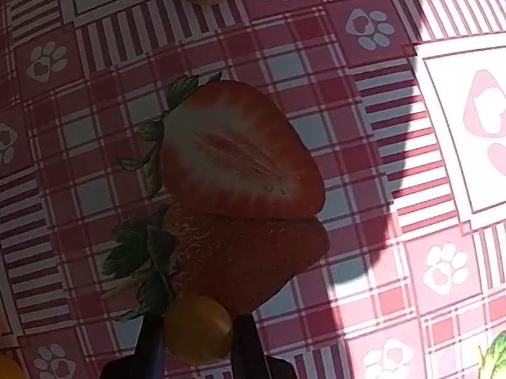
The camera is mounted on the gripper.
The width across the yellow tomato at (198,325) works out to 2.0 centimeters.
